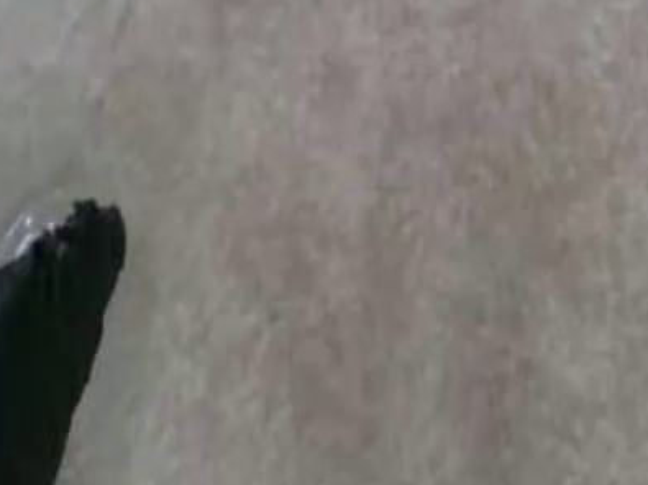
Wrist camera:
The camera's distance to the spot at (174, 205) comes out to 0.434 m.
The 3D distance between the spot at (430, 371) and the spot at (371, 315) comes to 0.037 m.
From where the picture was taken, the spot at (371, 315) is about 0.368 m away.
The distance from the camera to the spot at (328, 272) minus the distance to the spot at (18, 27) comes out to -0.160 m.
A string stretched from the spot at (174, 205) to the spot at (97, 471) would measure 0.113 m.
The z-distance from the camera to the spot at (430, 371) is 0.346 m.
